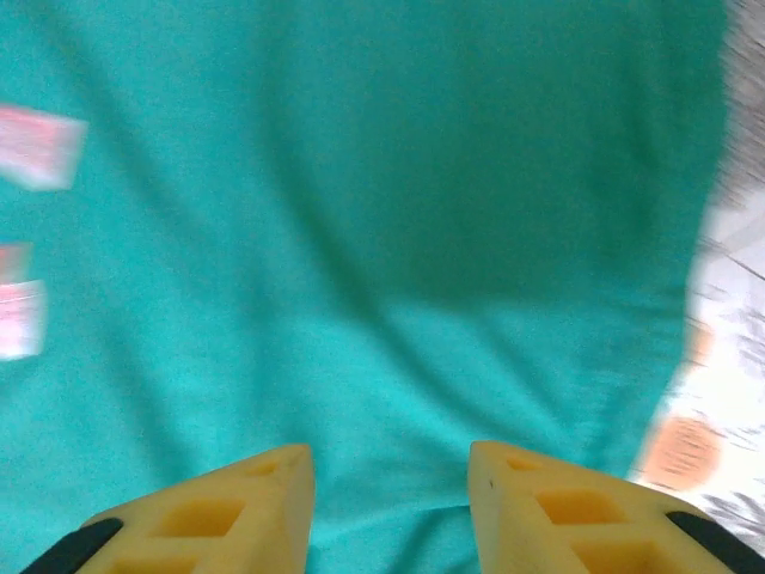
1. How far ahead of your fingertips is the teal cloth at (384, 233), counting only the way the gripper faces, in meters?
About 0.075 meters
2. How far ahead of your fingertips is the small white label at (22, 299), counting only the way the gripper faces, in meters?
About 0.065 meters
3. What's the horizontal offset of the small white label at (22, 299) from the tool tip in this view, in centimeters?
11.8 centimeters to the left
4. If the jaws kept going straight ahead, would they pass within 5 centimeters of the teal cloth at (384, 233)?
Yes
